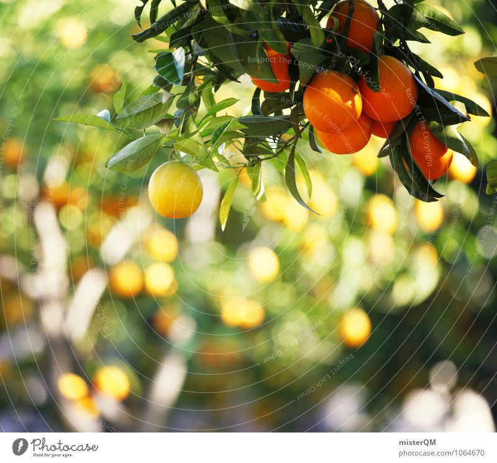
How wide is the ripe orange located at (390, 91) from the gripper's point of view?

68 millimetres

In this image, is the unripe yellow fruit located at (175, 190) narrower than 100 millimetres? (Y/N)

Y

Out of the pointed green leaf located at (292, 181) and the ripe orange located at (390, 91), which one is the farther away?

The pointed green leaf

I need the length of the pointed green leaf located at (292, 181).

84 millimetres

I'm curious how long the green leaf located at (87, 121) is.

77 millimetres

